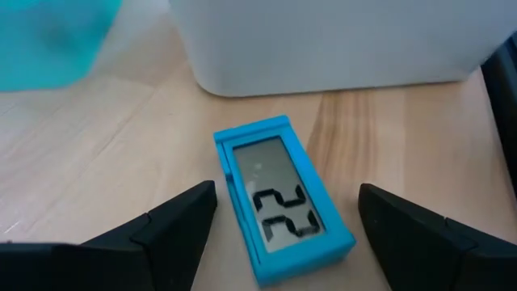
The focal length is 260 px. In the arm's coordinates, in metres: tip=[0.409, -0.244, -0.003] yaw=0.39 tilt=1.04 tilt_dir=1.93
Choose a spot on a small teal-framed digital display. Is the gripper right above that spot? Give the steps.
Small teal-framed digital display: pixel (299, 238)
Going straight down, the gripper lands at: (285, 193)
Gap right in the image ≈ 0.003 m
Gap up in the image ≈ -0.022 m
Image right, in the arm's axes = (cos(yaw), sin(yaw)) = (cos(0.39), sin(0.39)) = (0.925, 0.380)
Image up, in the arm's axes = (-sin(yaw), cos(yaw)) = (-0.380, 0.925)
Move = gap right × image right + gap up × image up = 0.003 × (0.925, 0.380) + (-0.022) × (-0.380, 0.925) = (0.011, -0.019) m
Goal = tip + move = (0.409, -0.244) + (0.011, -0.019) = (0.420, -0.263) m
Length of the move = √(0.011² + (-0.019)²) = 0.022 m
Lined up (within 0.02 m)? 0.022 ≥ 0.02, so no
